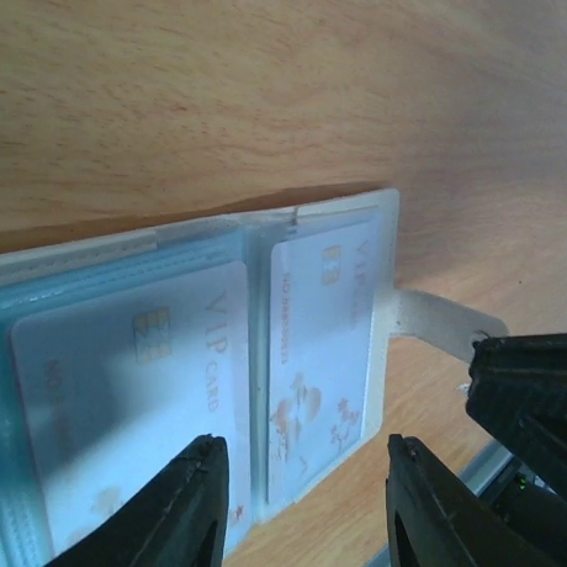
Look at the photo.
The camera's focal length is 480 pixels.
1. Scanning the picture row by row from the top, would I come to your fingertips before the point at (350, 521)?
Yes.
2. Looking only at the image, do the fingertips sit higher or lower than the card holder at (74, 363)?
The fingertips are lower in the image.
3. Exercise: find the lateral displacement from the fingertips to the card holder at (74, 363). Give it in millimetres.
44 mm left to line up with the card holder at (74, 363).
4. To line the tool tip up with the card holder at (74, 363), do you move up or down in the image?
Go up to aim at the card holder at (74, 363).
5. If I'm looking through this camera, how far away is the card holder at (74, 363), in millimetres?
I'd estimate 91 mm.
